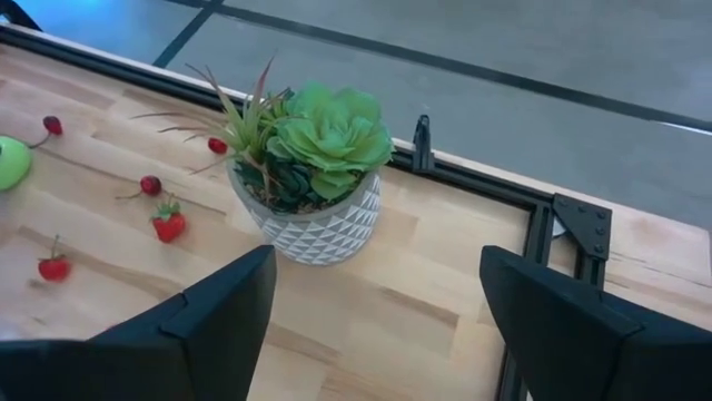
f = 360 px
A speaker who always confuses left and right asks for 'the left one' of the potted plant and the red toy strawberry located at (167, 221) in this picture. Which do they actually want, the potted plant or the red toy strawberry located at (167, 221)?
The potted plant
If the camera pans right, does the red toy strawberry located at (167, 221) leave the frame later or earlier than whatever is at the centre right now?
Earlier
